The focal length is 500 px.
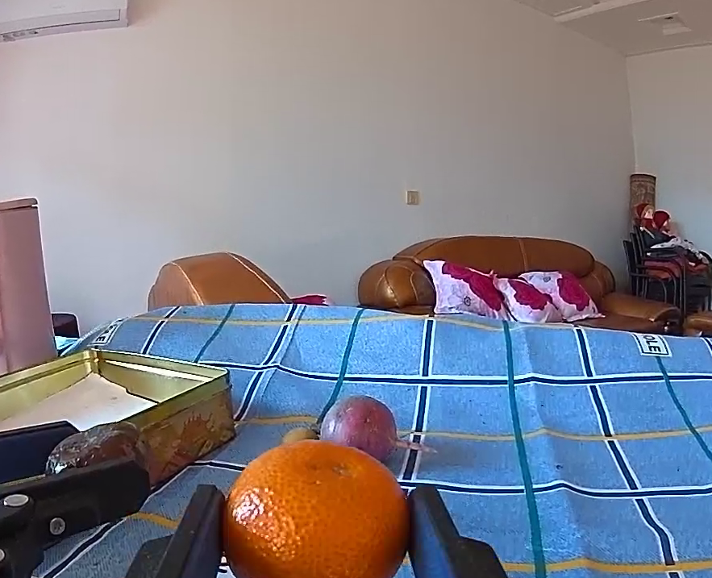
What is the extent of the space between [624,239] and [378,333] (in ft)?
14.043

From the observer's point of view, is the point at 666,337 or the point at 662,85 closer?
the point at 666,337

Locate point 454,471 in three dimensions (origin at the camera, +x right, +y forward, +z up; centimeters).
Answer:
(6.6, 30.2, -11.7)

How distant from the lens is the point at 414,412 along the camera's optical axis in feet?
1.305

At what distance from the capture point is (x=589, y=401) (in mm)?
382

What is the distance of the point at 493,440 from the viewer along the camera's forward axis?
1.141 feet

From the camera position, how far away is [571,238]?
12.148 feet

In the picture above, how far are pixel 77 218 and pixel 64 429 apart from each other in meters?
2.533

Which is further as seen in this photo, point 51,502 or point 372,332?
point 372,332

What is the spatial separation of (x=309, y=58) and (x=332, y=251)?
3.891 feet

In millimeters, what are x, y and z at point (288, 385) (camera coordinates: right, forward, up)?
(-60, 433, -86)

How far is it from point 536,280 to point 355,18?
1963 mm

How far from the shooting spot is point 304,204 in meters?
2.800

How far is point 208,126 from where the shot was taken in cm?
252.0

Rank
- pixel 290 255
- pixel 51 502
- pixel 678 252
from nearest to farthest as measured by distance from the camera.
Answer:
pixel 51 502
pixel 290 255
pixel 678 252

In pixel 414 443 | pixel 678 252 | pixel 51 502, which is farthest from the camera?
pixel 678 252

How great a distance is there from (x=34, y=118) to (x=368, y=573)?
9.156ft

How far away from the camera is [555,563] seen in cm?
19.9

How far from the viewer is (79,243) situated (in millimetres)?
2291

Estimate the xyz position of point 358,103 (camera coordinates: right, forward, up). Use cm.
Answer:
(3.1, 287.9, 113.6)

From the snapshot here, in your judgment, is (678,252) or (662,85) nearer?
(678,252)

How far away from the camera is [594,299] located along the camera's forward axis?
3.156m

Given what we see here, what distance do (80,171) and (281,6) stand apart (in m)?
1.492
